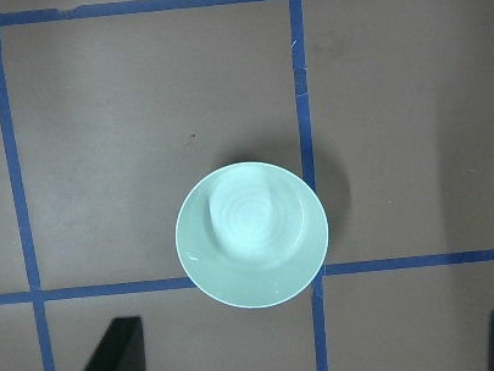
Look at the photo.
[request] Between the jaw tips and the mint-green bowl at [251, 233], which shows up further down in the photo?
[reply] the jaw tips
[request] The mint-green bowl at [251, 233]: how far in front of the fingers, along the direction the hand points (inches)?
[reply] about 12in
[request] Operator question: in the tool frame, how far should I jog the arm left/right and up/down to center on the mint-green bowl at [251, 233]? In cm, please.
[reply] left: 3cm, down: 7cm
